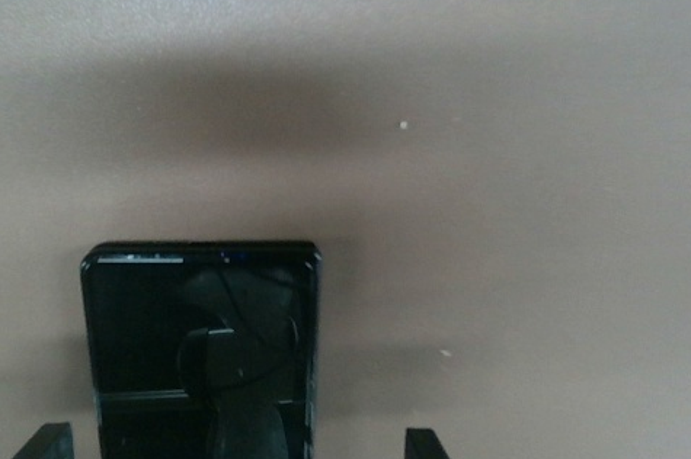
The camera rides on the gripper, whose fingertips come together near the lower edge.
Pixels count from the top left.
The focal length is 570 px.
Q1. Would moving the gripper 3.2 cm in its pointing direction leave it still before the phone located at 202,394? (Y/N)
A1. N.

Q2. Gripper needs to go left or right to reach the phone located at 202,394? Answer in a sentence.
A2. Relative to my fingers, the phone located at 202,394 is on my left.

